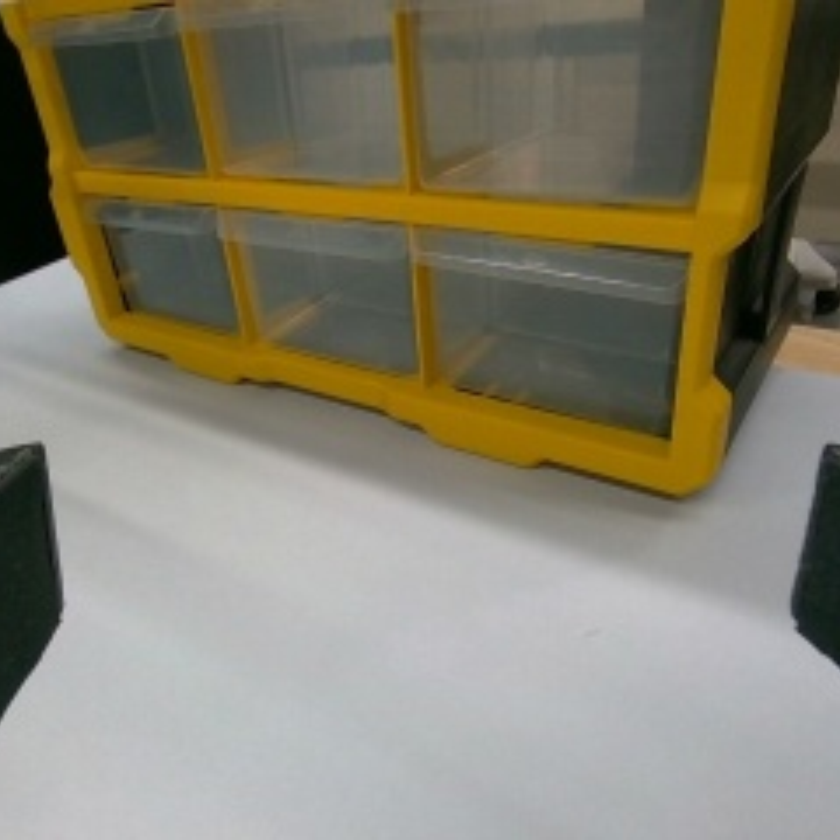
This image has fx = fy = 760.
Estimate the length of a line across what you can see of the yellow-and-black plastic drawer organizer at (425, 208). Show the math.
Actual size ≈ 40.3 cm
Edges: (68, 246), (785, 246)
Size in pixels = 785 − 68 = 717 px
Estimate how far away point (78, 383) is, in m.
0.480
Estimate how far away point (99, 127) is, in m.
0.435
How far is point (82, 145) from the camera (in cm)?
45.0
